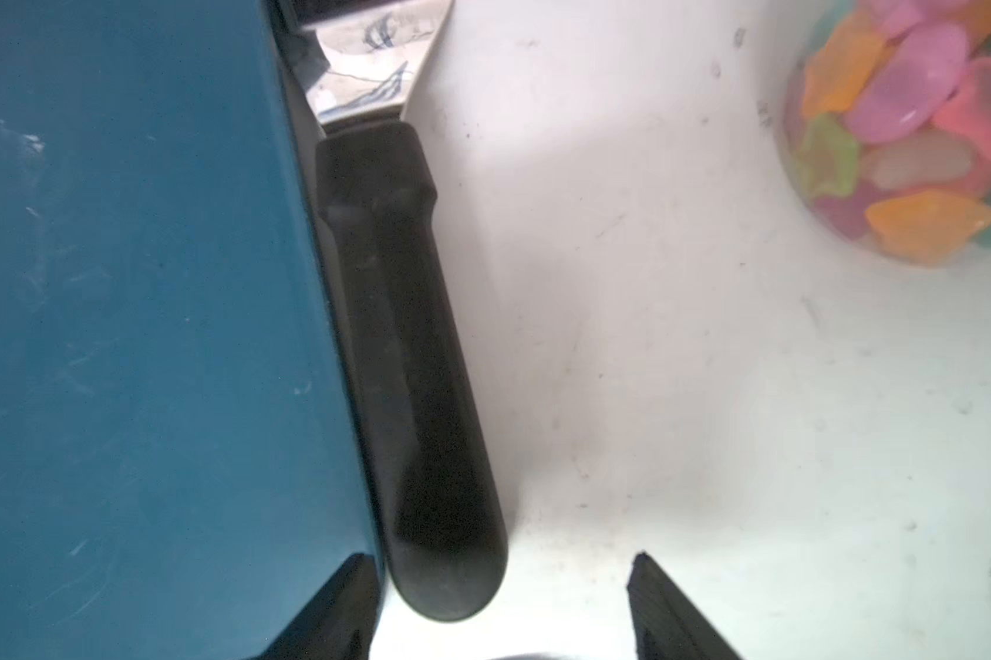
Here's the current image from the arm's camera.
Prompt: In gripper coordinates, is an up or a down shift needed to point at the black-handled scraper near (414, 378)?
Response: Up.

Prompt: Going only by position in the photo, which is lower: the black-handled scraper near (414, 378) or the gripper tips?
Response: The gripper tips.

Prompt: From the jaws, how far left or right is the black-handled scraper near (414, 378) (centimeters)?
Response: Left 2.2 centimeters.

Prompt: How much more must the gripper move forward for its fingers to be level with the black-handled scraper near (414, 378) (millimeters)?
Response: ~26 millimeters.

